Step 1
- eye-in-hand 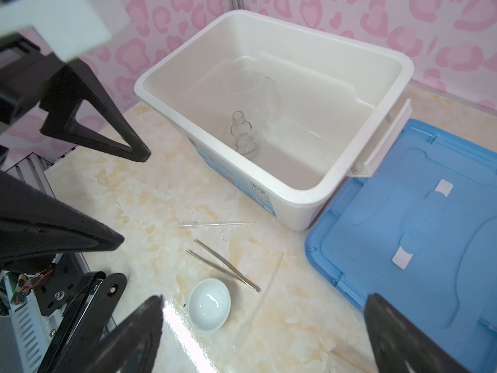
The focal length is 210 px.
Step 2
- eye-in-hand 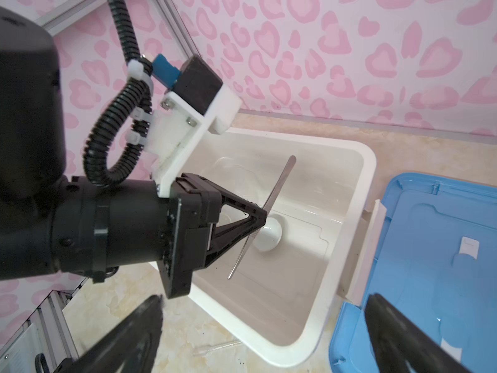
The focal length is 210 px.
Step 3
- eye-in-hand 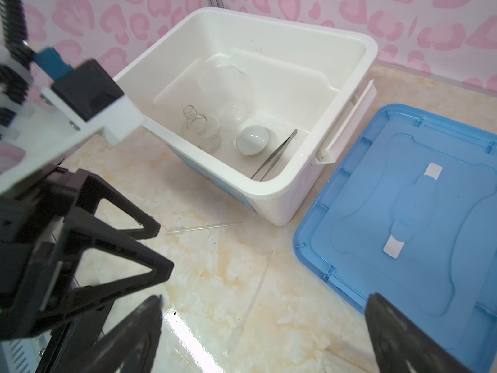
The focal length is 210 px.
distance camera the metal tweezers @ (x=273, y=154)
400 millimetres
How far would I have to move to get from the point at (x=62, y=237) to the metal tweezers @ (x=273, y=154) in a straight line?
329 millimetres
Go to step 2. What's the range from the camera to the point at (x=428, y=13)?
306 millimetres
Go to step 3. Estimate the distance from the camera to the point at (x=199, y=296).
324 millimetres
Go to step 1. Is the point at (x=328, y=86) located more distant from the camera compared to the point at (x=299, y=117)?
no
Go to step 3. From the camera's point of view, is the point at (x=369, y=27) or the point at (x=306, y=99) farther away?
the point at (x=369, y=27)
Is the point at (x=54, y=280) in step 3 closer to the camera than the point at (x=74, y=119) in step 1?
yes
